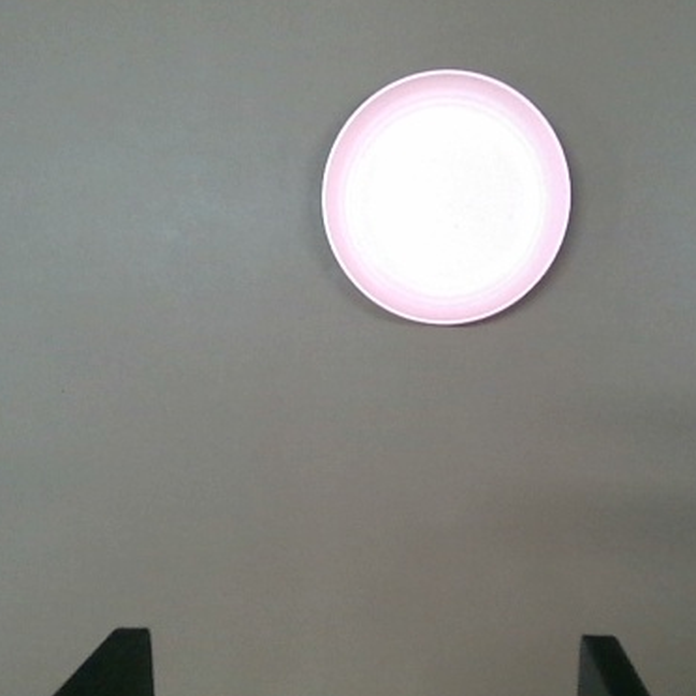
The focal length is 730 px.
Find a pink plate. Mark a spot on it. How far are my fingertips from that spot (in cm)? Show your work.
Where the fingertips would meet: at (366, 676), depth ≈ 16.4 cm
Pink plate: at (446, 180), depth ≈ 59.4 cm
Ahead = object depth - fingertip depth = 59.4 - 16.4 = 43.0 cm
Right of the fingertips ≈ 3.8 cm
Down from the fingertips ≈ -24.4 cm
Distance = sqrt(ahead^2 + right^2 + down^2) = sqrt(43.0^2 + 3.8^2 + (-24.4)^2) = 49.6 cm
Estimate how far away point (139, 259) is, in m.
0.622
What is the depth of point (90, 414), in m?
0.645
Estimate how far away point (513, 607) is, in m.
0.650
